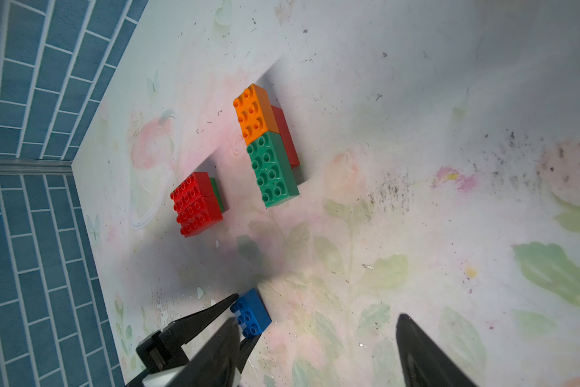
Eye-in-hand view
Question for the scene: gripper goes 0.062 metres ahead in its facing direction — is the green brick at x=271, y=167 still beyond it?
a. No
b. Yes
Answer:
b. Yes
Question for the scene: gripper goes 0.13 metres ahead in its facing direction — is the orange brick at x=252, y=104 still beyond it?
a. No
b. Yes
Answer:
b. Yes
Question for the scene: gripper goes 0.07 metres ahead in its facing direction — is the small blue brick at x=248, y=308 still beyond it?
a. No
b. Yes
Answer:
b. Yes
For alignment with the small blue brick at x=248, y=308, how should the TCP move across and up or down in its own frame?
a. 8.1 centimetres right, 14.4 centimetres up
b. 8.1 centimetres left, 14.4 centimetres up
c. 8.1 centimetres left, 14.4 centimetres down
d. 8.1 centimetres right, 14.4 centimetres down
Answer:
c. 8.1 centimetres left, 14.4 centimetres down
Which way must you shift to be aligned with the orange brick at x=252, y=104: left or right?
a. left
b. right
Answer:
a. left
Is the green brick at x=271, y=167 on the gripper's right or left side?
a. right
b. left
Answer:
b. left
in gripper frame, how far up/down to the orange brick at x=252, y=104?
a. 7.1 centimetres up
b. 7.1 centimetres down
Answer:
a. 7.1 centimetres up
